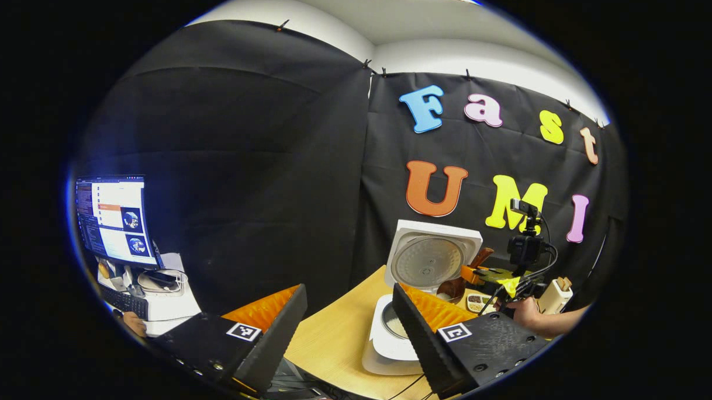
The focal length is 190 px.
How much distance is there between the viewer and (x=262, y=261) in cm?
66.0

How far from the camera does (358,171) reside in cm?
99.7

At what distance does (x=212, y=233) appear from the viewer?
50.8cm

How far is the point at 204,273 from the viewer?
18.70 inches

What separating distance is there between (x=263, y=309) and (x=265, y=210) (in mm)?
638

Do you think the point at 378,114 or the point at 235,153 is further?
the point at 378,114

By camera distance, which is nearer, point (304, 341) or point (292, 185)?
point (304, 341)

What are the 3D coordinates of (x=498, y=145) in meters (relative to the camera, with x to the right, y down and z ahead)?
(0.726, -0.326, 0.705)

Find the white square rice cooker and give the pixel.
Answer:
[393, 350]

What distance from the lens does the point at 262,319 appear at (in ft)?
0.254

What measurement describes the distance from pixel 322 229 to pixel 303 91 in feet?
2.431

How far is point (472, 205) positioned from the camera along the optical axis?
78.5 centimetres

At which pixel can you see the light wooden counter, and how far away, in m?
(328, 344), 0.330 m

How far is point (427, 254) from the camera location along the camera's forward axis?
41.0 centimetres

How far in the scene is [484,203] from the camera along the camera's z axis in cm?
75.3

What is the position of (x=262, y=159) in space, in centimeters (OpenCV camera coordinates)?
(-35.0, -17.3, 62.0)

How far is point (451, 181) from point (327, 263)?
2.594 ft

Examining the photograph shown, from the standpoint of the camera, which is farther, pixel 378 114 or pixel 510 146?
pixel 378 114

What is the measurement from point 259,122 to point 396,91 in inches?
33.42
